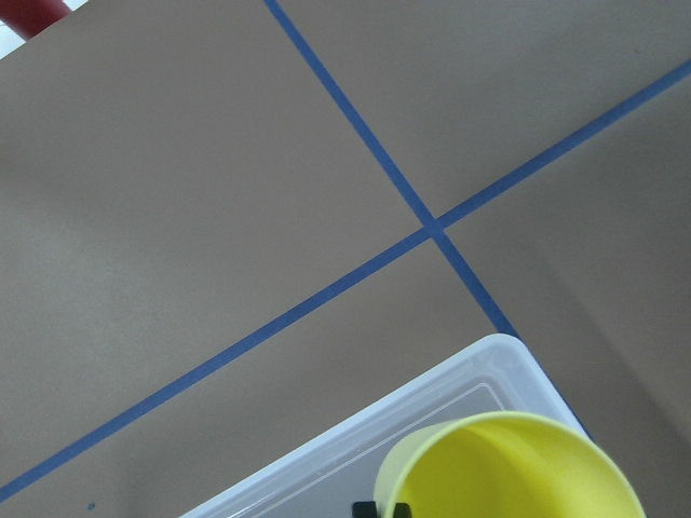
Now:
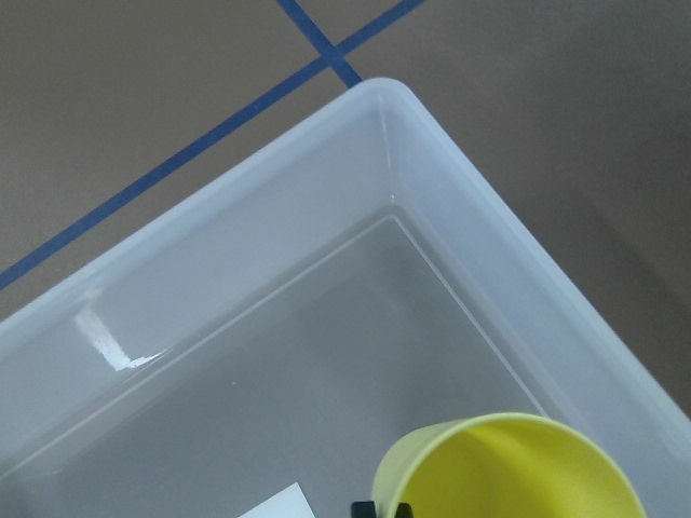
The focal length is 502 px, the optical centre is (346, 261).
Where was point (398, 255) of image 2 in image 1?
hidden
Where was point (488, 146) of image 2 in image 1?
[570, 327]
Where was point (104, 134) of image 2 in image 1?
[236, 280]
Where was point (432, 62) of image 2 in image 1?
[522, 243]
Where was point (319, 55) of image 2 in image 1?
[421, 227]
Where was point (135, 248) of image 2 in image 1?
[307, 455]
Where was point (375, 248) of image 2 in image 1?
[469, 411]
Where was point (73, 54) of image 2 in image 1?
[209, 203]
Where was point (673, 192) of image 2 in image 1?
out of view
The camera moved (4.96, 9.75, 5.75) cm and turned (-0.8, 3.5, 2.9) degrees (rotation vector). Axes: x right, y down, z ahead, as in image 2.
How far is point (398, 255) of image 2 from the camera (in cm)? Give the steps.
Same point in image 1: hidden, so can't triangulate
Depth by eye ≈ 27.5 cm
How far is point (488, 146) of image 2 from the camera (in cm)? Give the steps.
Same point in image 1: (570, 327)
Lens distortion: small
Corrected for the turn = (570, 327) rotated by (0.8, -3.5, -2.9) degrees = (537, 308)
Disparity in y = 308 − 146 = 162 px
Pixels from centre = 308 − 261 = 47 px
Depth = (focal length × move down − pixels from centre × move ahead) / disparity = (502 × 9.75 − 47 × 5.75) / 162 = (4894.5 − 270.25) / 162 = 4624.25 / 162 = 28.5 cm
